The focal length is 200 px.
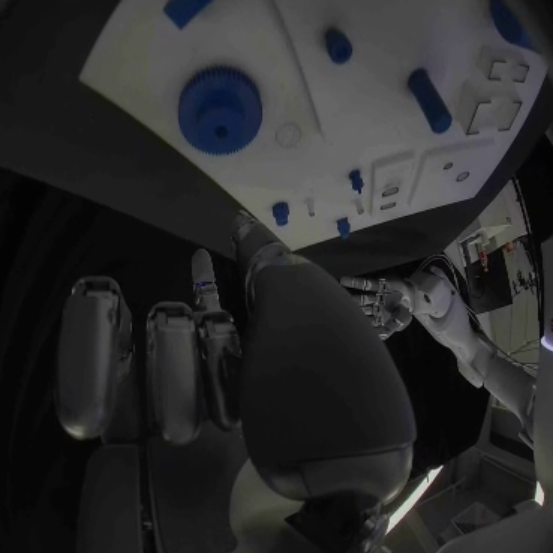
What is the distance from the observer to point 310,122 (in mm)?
154

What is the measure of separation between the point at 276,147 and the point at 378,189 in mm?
150

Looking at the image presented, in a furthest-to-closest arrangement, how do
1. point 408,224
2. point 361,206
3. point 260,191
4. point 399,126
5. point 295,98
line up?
1. point 408,224
2. point 361,206
3. point 260,191
4. point 399,126
5. point 295,98

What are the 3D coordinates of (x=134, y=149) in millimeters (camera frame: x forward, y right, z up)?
(134, -121, 93)

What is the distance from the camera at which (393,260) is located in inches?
23.40

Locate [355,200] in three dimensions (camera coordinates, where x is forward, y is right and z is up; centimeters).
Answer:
(27.4, 11.6, 8.9)

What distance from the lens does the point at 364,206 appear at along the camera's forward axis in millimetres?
290

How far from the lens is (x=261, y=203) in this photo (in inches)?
9.79

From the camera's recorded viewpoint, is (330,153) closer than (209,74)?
No

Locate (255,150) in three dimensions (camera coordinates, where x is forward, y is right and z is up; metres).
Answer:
(0.173, -0.017, 0.094)

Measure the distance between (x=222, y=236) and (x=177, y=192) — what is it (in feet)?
0.378

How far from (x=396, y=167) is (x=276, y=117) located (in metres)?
0.151

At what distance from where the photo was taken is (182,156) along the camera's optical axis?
160 mm

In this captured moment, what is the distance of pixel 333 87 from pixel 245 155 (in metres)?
0.094

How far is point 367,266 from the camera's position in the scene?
621 millimetres

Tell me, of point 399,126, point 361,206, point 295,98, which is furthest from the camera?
point 361,206

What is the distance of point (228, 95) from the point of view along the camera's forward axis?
0.362ft

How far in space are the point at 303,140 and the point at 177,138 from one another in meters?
0.112

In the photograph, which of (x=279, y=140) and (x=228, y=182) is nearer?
(x=279, y=140)

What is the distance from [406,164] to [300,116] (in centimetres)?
14.1

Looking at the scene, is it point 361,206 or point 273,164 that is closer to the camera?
point 273,164

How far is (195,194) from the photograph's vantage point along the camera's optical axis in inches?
8.28

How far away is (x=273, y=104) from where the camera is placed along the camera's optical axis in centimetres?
13.5
